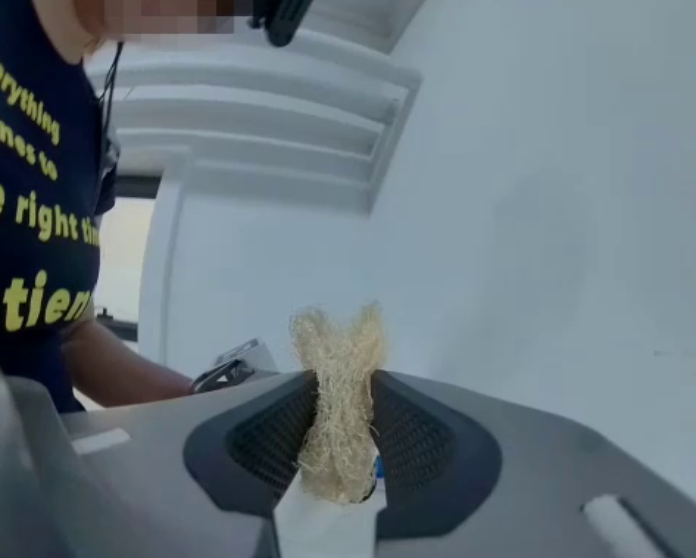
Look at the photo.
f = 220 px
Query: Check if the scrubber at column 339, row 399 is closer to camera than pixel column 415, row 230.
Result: Yes
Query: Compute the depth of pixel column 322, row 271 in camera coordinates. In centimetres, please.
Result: Depth: 106.4 centimetres.
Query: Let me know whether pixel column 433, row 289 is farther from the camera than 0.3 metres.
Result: Yes
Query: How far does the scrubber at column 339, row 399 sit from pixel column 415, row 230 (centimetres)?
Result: 71.6 centimetres
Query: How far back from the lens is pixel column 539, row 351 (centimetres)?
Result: Depth: 33.2 centimetres.
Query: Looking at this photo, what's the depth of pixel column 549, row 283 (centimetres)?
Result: About 32.1 centimetres.
